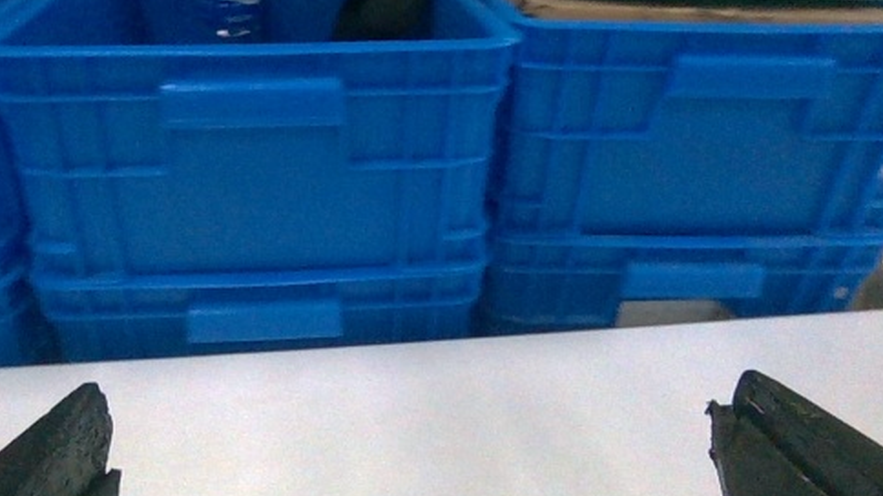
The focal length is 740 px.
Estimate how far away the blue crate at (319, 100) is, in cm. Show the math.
True span ≈ 29.3 cm
Endpoints: (1, 111), (498, 95)
Span in pixels = √((498 − 1)² + (111 − 95)²) = 497 px
Distance from the camera = focal length × true span / span in pixels = 740 × 29.3 / 497 = 43.6 cm
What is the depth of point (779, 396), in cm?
9.2
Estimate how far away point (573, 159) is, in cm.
51.3
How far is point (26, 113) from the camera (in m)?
0.425
